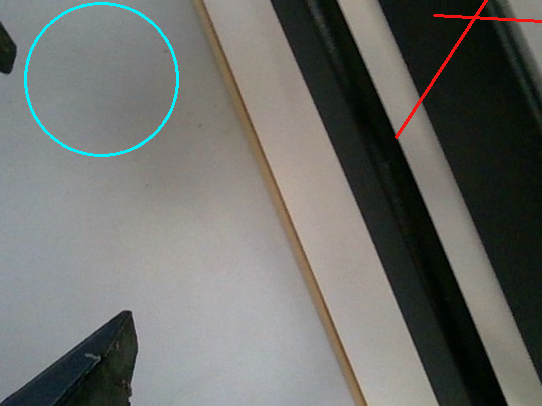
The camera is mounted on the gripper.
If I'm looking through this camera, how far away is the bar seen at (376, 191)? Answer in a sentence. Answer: The bar seen at (376, 191) sits about 9.4cm away.
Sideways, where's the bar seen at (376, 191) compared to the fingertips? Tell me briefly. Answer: For the bar seen at (376, 191): 0.6cm right.
